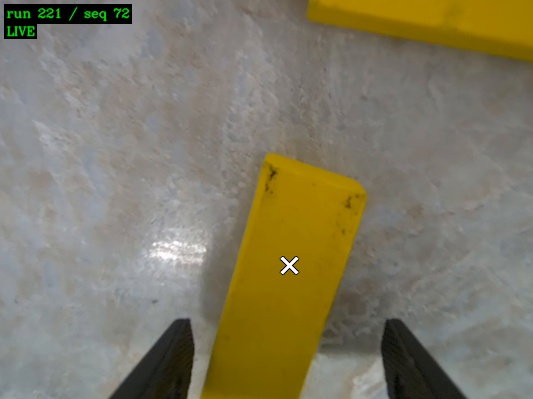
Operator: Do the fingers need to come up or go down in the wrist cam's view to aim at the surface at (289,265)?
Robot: up
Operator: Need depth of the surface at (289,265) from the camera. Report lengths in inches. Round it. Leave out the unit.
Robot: 3
